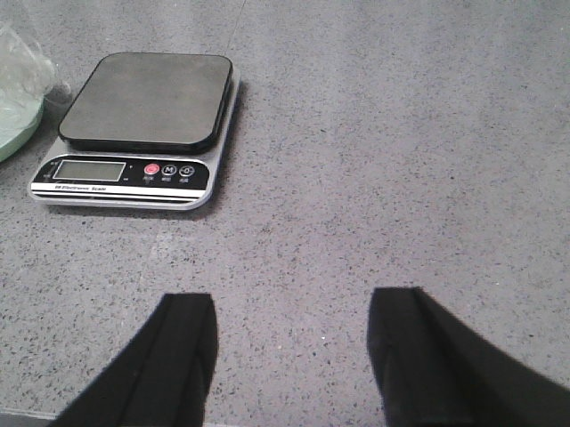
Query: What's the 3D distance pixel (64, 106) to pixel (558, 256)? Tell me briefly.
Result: The real-world distance between pixel (64, 106) and pixel (558, 256) is approximately 47.0 cm.
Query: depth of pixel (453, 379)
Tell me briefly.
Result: Pixel (453, 379) appears at a camera distance of 8.0 cm.
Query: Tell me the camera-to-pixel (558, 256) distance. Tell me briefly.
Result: The camera sees pixel (558, 256) at a depth of 32.5 cm.
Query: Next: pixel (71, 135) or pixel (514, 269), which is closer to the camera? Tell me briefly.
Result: Pixel (71, 135) and pixel (514, 269) differ in depth, and the closer of them is pixel (514, 269).
